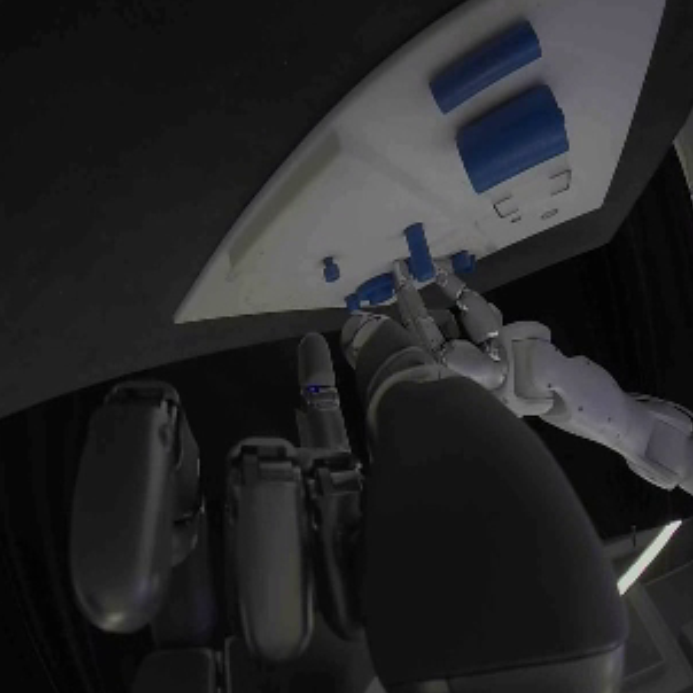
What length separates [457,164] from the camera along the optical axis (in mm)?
178

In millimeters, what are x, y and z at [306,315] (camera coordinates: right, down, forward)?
(-54, -34, 421)

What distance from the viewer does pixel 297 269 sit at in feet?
0.794

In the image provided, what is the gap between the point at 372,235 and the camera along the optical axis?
0.768ft

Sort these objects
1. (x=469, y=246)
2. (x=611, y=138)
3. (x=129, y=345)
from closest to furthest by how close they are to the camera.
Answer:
(x=611, y=138) < (x=129, y=345) < (x=469, y=246)

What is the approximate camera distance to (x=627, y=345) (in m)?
1.001

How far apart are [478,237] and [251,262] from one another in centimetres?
25.3

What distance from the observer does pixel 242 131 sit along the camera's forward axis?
0.391 ft

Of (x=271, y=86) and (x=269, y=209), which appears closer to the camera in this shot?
(x=271, y=86)

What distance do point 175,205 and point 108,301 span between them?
3.58 inches

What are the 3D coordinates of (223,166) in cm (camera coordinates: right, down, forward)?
(-5.7, -6.8, 13.3)

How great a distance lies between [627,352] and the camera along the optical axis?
99.7 cm

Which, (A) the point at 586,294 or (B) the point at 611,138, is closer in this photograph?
(B) the point at 611,138

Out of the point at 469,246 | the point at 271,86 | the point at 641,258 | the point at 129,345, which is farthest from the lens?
the point at 641,258

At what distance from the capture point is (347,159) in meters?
0.145

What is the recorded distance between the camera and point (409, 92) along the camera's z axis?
11.6 centimetres

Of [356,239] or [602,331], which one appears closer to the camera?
[356,239]

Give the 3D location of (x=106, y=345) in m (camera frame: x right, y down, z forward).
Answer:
(-0.208, -0.010, 0.229)

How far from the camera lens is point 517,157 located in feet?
0.427

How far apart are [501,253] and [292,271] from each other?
343mm

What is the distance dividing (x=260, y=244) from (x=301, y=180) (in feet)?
0.152

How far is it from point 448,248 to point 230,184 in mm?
252

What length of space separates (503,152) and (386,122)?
5.7cm
